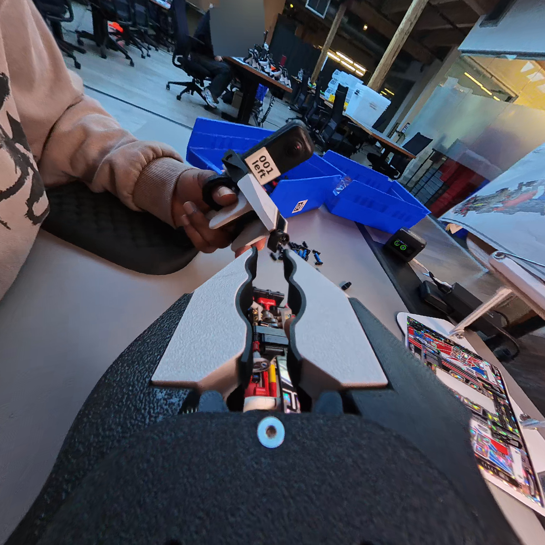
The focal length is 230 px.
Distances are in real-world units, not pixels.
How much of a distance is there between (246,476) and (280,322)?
0.21 m

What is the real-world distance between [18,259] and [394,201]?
69.9 centimetres

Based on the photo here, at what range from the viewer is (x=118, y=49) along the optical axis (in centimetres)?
340.7

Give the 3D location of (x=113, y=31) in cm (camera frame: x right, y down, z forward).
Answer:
(-251.4, -381.5, 361.3)

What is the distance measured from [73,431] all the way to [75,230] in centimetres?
26.9

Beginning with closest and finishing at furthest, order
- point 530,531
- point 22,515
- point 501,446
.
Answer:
1. point 22,515
2. point 530,531
3. point 501,446

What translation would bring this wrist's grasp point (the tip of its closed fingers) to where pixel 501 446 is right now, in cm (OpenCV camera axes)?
(27.8, 22.5, 12.5)

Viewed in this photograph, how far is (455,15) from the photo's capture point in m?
4.69

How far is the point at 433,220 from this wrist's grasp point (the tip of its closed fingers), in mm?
5277

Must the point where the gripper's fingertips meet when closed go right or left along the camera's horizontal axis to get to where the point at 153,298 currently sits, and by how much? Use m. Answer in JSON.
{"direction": "left", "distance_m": 0.129}

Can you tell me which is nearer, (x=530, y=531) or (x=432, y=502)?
(x=432, y=502)

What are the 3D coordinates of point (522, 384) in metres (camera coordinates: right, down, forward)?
(1.818, 0.812, 1.661)

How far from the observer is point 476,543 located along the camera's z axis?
36mm

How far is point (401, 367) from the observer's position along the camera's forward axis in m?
0.07

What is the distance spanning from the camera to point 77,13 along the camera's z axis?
3.48 meters

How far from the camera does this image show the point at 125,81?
9.310 feet

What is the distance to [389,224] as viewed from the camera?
0.67 meters

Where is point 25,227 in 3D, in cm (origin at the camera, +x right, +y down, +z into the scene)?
(-21.8, -3.9, 20.2)

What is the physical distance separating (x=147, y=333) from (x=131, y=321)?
17.5cm

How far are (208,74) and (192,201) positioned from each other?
3.80m

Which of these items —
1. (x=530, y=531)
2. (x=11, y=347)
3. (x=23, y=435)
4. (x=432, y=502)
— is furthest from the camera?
(x=530, y=531)

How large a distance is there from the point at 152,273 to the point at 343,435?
0.884 ft

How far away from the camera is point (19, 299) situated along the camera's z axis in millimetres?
199

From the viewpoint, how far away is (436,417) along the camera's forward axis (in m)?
0.06

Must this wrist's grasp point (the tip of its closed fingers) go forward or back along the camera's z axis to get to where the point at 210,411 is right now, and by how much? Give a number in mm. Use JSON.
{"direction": "back", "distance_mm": 96}

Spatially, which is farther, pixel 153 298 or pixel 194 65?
pixel 194 65

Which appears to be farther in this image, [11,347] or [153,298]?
[153,298]
